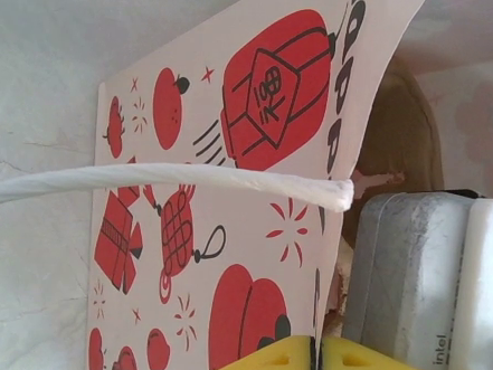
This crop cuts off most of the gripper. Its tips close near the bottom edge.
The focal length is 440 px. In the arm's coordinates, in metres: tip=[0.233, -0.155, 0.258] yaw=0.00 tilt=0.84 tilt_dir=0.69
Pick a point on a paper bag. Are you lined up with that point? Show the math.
Paper bag: at (206, 273)
Going straight down, the gripper lands at: (66, 264)
Gap right in the picture ≈ 0.011 m
Gap up in the picture ≈ 0.010 m, after correcting for the viewing angle (in raw pixels, the point is below the landing spot)
Picture right, in the arm's axes = (cos(yaw), sin(yaw)) = (cos(0.00), sin(0.00)) = (1.000, 0.000)
Picture up, in the arm's axes = (-sin(yaw), cos(yaw)) = (0.000, 1.000)
Move = gap right × picture right + gap up × picture up = 0.011 × (1.000, 0.000) + 0.010 × (0.000, 1.000) = (0.011, 0.010) m
Goal = tip + move = (0.233, -0.155) + (0.011, 0.010) = (0.244, -0.145) m
Length of the move = √(0.011² + 0.010²) = 0.015 m
Lined up (within 0.02 m)? 0.015 < 0.02, so yes
